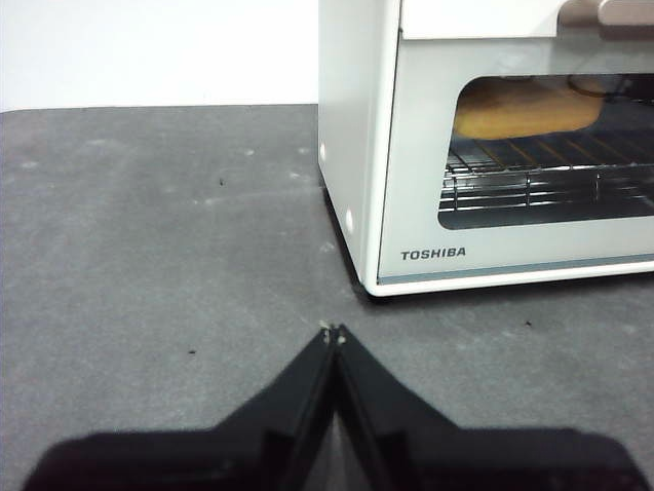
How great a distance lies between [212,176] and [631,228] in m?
0.371

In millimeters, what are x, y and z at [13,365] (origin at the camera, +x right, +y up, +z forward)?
(-178, -68, 268)

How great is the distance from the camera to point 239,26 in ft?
2.134

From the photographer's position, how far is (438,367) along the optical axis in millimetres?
271

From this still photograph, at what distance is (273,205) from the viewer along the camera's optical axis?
1.420 feet

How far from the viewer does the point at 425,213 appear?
259 millimetres

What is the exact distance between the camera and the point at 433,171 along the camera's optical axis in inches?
9.63

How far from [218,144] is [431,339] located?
1.248 feet

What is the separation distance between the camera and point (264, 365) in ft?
0.889

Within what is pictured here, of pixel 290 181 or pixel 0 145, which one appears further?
pixel 0 145

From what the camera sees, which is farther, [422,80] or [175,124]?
[175,124]

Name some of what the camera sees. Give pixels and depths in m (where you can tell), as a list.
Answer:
- corn [522,108]
- oven [358,153]: 0.270 m

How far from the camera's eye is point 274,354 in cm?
27.8

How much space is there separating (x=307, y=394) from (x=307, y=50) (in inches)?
26.24

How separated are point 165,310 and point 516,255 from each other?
0.227 meters

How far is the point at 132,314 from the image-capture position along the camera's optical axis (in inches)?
11.98

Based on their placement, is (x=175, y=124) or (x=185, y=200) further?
(x=175, y=124)

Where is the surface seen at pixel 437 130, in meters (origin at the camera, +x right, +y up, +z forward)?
(0.055, 0.057, 0.232)
